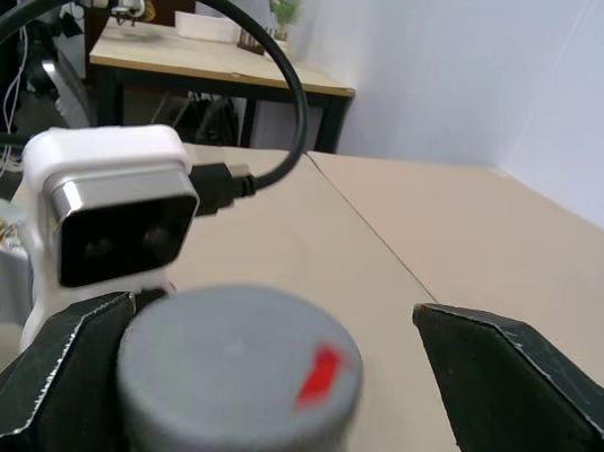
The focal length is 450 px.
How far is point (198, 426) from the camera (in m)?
0.069
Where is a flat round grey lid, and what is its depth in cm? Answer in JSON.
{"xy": [236, 358], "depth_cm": 8.2}
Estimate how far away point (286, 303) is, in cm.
10.0
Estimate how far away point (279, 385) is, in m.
0.081
